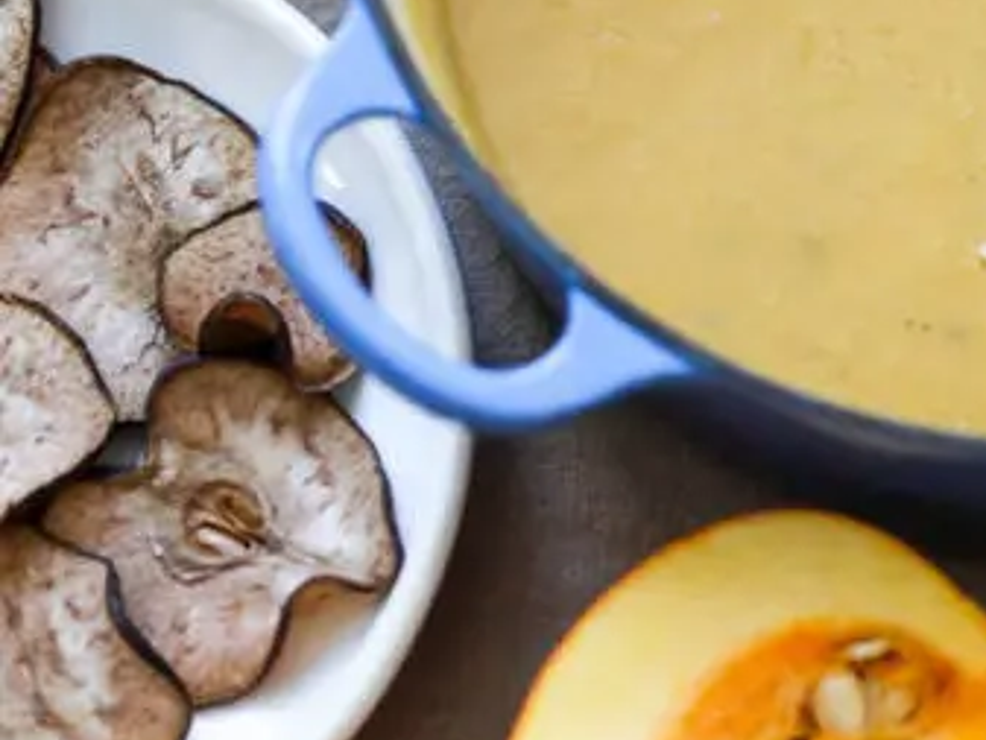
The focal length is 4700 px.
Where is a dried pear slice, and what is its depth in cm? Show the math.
Position in the image: (235, 522)
Edge pixels: (138, 639), (335, 405)
Apparent size = √((335 − 138)² + (639 − 405)²) = 306 px
Physical size ≈ 5.7 cm
Distance = focal length × physical size / apparent size = 4700 × 5.7 / 306 = 87.5 cm
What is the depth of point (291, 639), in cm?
87.4
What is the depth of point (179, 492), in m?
0.883
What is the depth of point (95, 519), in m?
0.883
